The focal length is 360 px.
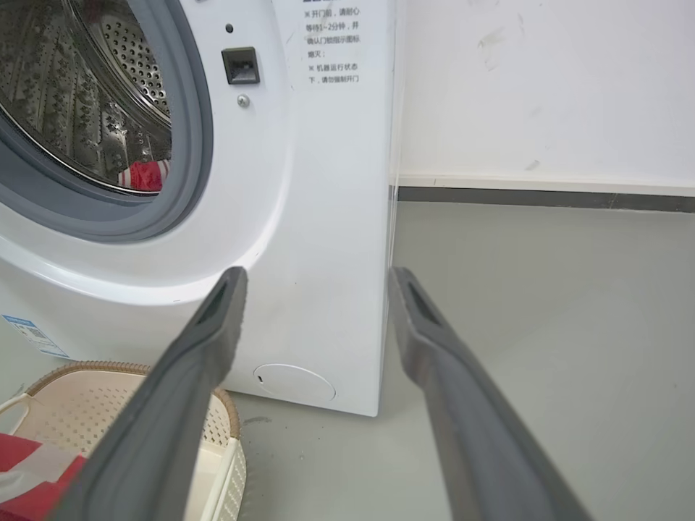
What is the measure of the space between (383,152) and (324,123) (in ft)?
0.141

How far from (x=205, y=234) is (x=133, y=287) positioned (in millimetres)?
152

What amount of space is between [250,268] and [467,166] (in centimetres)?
70.6

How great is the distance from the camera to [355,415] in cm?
54.1

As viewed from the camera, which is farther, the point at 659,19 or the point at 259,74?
the point at 659,19

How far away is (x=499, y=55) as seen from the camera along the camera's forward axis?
28.01 inches

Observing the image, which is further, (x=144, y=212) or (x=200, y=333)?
(x=144, y=212)

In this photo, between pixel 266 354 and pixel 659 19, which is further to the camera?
pixel 659 19

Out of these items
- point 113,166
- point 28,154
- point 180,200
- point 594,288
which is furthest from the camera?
point 594,288

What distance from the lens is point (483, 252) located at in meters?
0.799

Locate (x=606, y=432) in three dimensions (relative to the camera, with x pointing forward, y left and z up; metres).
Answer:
(0.517, -0.360, -0.240)

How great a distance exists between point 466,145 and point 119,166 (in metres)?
0.734

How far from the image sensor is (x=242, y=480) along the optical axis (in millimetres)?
394

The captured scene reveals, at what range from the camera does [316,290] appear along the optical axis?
0.339 metres

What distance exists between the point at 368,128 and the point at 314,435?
17.86 inches

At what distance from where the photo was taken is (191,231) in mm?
340

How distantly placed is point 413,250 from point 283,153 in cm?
59.9

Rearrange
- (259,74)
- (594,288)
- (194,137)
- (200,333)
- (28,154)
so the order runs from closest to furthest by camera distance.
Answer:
(200,333)
(259,74)
(194,137)
(28,154)
(594,288)

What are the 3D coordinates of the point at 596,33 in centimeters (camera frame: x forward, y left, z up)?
(66.1, -45.2, 41.3)

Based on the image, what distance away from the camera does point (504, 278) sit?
0.741 meters

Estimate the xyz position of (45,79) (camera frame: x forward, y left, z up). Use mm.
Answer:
(525, 505, 305)

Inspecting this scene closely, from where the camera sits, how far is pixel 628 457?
49.1cm

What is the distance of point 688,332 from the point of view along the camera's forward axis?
2.065 ft
